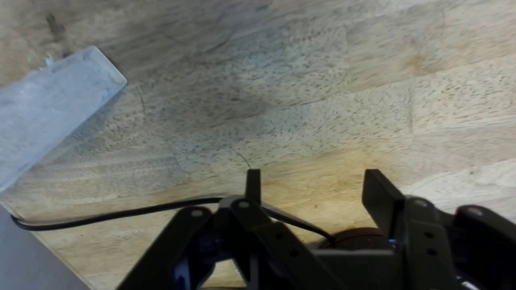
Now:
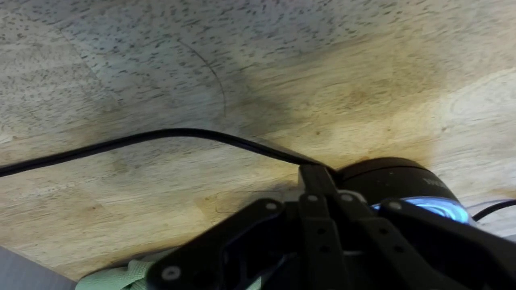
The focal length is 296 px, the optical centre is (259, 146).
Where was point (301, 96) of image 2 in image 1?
[304, 181]
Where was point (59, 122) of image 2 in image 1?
[149, 188]
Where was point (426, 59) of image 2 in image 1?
[385, 164]
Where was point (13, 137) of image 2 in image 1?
[118, 196]
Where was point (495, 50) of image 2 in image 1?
[431, 161]
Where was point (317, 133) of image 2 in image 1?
[316, 206]
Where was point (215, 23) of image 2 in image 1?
[253, 139]
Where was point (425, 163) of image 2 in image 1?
hidden
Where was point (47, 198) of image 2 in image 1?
[123, 239]
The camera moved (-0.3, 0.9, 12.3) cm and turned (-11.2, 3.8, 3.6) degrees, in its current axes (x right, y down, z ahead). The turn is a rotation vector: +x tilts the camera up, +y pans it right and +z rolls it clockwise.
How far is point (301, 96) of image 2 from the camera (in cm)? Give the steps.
Same point in image 1: (304, 181)
Lens distortion: small
With the camera's turn undone = (304, 181) rotated by (11.2, -3.8, -3.6) degrees = (284, 121)
Shift in y = 121 − 96 = 25 px
Pixels from centre = 121 − 146 = -25 px
Depth = (focal length × move down − pixels from centre × move ahead) / shift = (296 × 0.9 − (-25) × 12.3) / 25 = (266.4 − (-307.5)) / 25 = 573.9 / 25 = 23.0 cm
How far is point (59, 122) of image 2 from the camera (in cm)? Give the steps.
Same point in image 1: (149, 188)
Lens distortion: small
With the camera's turn undone = (149, 188) rotated by (11.2, -3.8, -3.6) degrees = (128, 138)
Shift in x = 128 − 59 = 69 px
Pixels from centre = 128 − 259 = -131 px
Depth = (focal length × move right − pixels from centre × move ahead) / shift = (296 × (-0.3) − (-131) × 12.3) / 69 = (-88.8 − (-1611.3)) / 69 = 1522.5 / 69 = 22.1 cm
